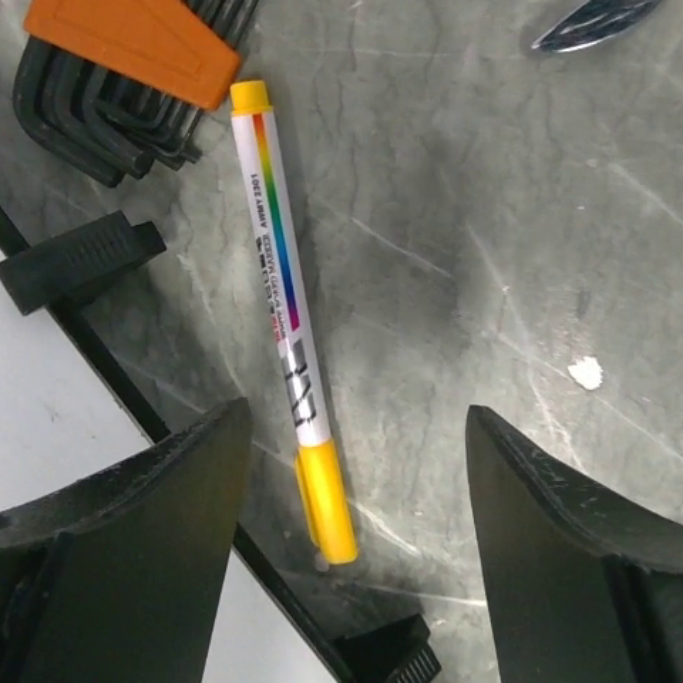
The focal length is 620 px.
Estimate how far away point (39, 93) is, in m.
0.156
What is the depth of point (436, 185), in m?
0.163
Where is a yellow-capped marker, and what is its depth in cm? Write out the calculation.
Pixel: (282, 299)
Edge pixels: (244, 79), (337, 566)
Apparent span = sqrt((337 - 244)**2 + (566 - 79)**2) = 496 px
True span ~ 14.2 cm
Depth = focal length * true span / apparent span = 620 * 14.2 / 496 = 17.8 cm
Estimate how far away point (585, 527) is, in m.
0.078
